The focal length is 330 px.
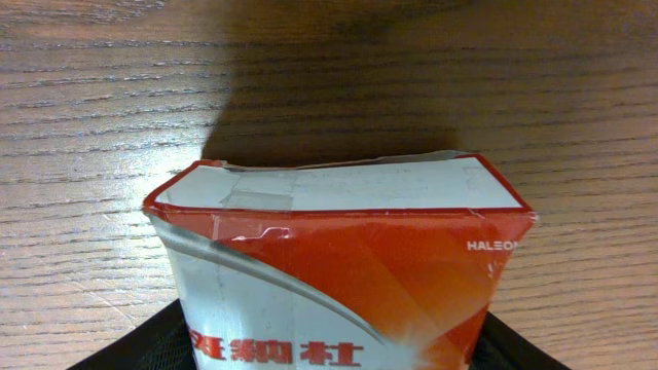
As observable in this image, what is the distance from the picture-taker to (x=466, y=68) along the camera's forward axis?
0.262 feet

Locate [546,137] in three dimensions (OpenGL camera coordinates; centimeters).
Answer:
(6.0, 1.3, -8.9)

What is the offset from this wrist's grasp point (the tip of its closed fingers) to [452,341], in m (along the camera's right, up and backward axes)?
(0.025, 0.004, 0.030)

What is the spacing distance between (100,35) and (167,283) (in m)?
0.071

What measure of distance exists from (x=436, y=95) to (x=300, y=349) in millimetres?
65

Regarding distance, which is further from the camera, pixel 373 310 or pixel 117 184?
pixel 117 184

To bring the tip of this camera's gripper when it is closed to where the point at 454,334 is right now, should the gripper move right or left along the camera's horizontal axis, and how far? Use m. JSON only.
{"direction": "right", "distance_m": 0.025}

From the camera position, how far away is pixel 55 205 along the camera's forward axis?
0.090 m

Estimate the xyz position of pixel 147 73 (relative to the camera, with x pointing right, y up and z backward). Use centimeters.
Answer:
(-4.1, 2.5, -7.7)

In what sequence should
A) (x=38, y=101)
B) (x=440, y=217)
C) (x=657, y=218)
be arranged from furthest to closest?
(x=657, y=218) > (x=38, y=101) > (x=440, y=217)

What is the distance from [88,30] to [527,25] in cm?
9.8

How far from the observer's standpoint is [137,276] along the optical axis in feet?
0.335

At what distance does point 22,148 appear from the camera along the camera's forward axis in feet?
0.272

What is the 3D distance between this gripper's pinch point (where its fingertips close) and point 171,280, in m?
0.049

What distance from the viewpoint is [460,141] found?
88 mm

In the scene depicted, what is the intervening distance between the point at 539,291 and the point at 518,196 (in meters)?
0.074

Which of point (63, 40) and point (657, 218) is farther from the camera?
point (657, 218)

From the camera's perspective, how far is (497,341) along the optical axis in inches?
2.44

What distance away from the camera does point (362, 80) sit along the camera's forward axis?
0.261ft

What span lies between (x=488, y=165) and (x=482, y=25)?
3.2 cm

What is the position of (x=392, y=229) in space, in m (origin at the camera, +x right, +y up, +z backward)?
(0.011, -0.008, -0.057)

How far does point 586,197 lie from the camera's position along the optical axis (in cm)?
9.9

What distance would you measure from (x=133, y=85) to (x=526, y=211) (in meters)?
0.087

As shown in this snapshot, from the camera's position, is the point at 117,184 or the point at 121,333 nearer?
the point at 117,184

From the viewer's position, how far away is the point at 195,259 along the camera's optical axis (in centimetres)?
5.8

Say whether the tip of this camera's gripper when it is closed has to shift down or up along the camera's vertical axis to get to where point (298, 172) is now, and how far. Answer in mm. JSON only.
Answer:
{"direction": "up", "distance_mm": 37}

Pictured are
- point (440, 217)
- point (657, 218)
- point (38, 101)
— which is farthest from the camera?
point (657, 218)
